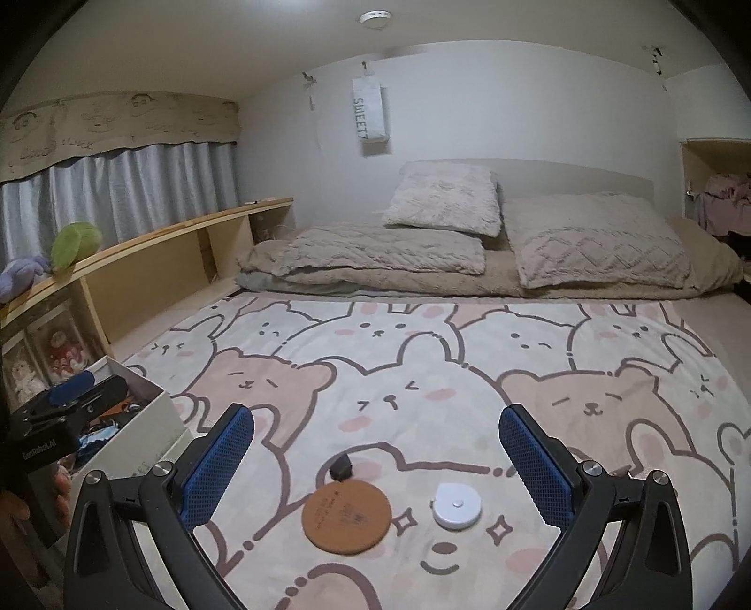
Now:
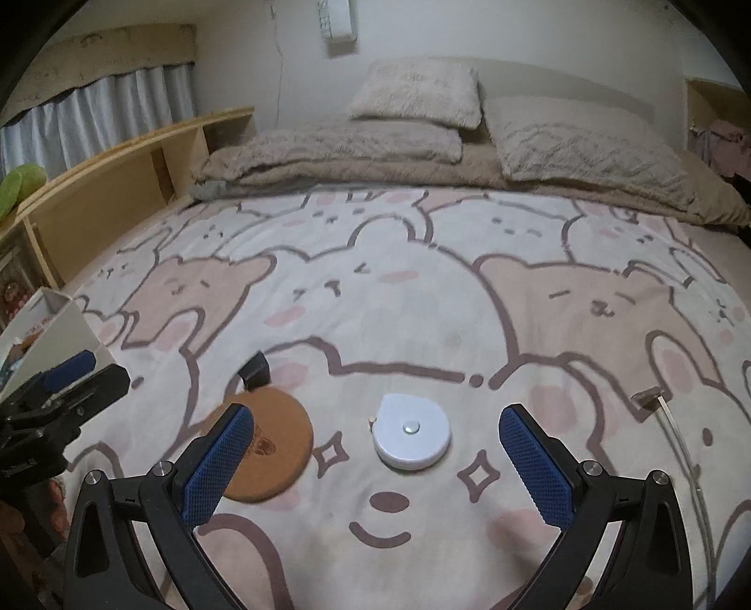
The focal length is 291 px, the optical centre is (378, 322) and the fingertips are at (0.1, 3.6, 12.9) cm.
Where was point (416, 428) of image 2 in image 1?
[460, 503]
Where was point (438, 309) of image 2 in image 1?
[471, 421]
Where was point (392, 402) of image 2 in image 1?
[444, 488]
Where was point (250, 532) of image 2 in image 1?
[351, 574]
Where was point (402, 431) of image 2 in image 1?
[452, 506]
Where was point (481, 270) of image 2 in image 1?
[502, 386]
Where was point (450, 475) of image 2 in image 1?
[482, 530]
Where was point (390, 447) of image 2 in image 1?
[445, 515]
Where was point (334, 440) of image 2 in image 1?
[406, 513]
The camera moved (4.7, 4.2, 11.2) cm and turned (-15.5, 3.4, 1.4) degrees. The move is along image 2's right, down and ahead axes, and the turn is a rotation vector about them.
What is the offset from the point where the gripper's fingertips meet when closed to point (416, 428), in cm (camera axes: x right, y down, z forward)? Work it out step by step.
Same point in image 1: (460, 503)
Lens distortion: too large to triangulate
Depth ≈ 17.6 cm
Right of the camera ≈ 2.4 cm
Down from the camera ≈ 6.7 cm
Offset = (right, down, depth) − fingertips = (2.4, 6.7, 17.6) − (0.1, 3.6, 12.9) = (2.3, 3.1, 4.7) cm
Is that point where the fingertips would close? no
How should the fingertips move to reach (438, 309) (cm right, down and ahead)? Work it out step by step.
Same point in image 1: (471, 421)
Lens distortion: too large to triangulate
Depth ≈ 28.5 cm
Right of the camera = (x − centre x) × depth ÷ focal length = (438 − 378) × 28.5 ÷ 291 = 5.9 cm
Down from the camera = (y − centre y) × depth ÷ focal length = (309 − 322) × 28.5 ÷ 291 = -1.3 cm
Offset = (right, down, depth) − fingertips = (5.9, -1.3, 28.5) − (0.1, 3.6, 12.9) = (5.8, -4.9, 15.6) cm
Is that point where the fingertips would close? no
